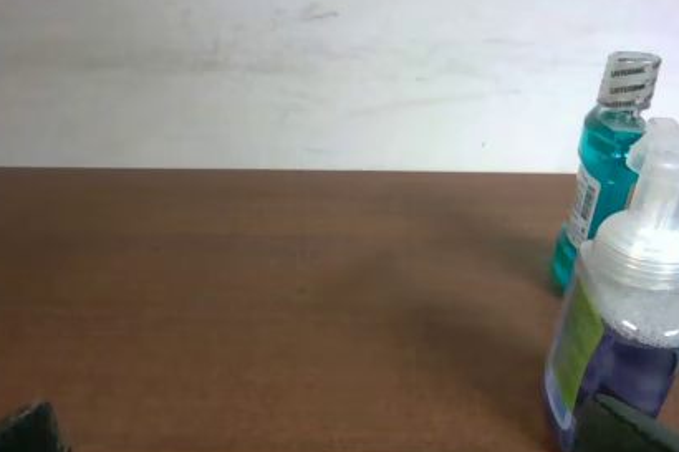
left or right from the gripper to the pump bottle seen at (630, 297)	right
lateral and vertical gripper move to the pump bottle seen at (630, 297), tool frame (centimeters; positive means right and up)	(13.5, -5.5)
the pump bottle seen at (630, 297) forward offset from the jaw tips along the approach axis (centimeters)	13.0
